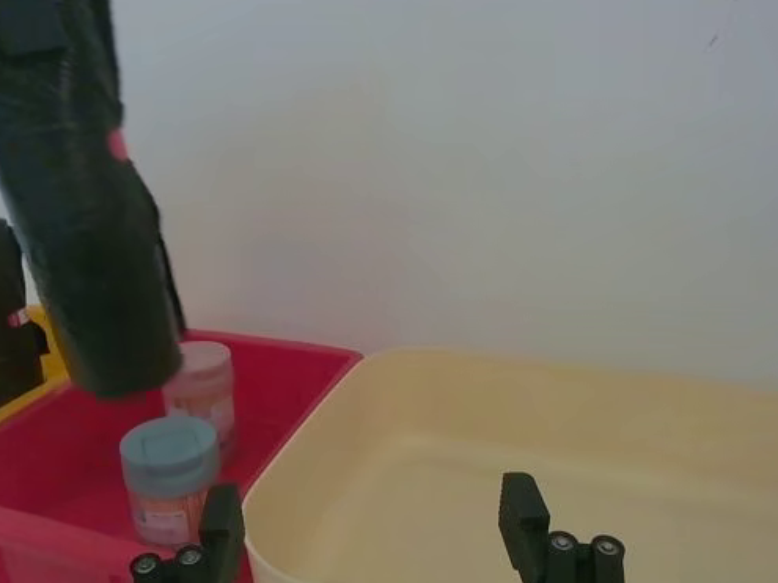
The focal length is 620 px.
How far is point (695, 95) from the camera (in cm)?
38.1
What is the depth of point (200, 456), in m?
0.31
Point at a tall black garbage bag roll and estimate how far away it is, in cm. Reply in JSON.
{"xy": [44, 113], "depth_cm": 18.8}
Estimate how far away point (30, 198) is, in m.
0.20
